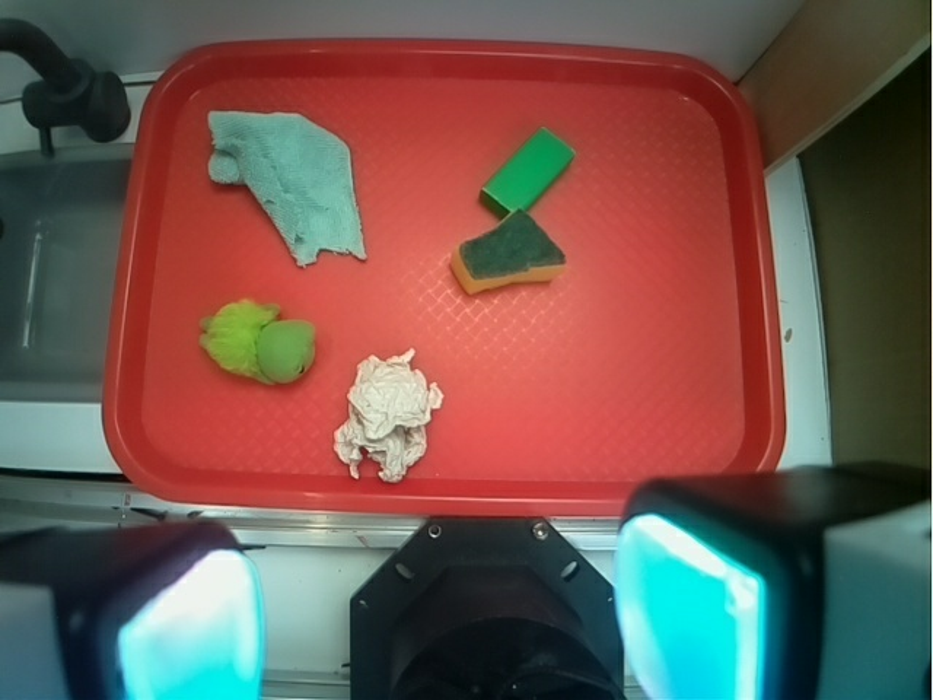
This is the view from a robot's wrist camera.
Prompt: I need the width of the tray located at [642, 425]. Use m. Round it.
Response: about 0.40 metres

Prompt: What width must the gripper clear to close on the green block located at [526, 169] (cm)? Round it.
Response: about 3 centimetres

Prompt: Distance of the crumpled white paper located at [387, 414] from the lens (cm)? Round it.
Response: about 25 centimetres

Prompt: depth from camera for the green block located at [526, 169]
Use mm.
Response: about 286 millimetres

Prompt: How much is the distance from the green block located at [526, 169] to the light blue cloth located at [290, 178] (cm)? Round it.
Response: about 14 centimetres

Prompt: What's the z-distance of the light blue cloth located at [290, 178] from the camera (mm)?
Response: about 287 millimetres

